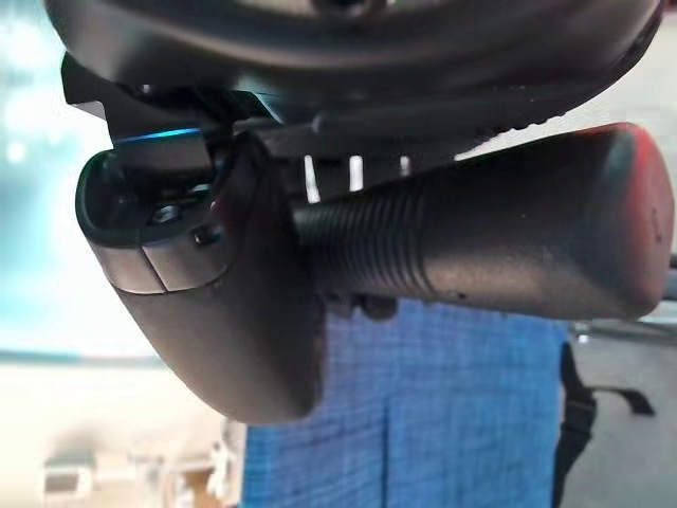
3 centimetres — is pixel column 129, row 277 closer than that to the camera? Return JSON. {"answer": false}
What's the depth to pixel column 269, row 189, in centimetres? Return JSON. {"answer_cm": 7.1}
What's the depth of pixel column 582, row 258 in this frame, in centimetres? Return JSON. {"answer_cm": 5.8}
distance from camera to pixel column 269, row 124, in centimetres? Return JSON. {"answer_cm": 6.4}
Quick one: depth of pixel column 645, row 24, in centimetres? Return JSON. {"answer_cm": 5.1}
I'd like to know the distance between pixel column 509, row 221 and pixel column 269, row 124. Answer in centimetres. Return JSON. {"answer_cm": 5.3}
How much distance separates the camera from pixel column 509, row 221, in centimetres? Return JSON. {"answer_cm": 6.6}
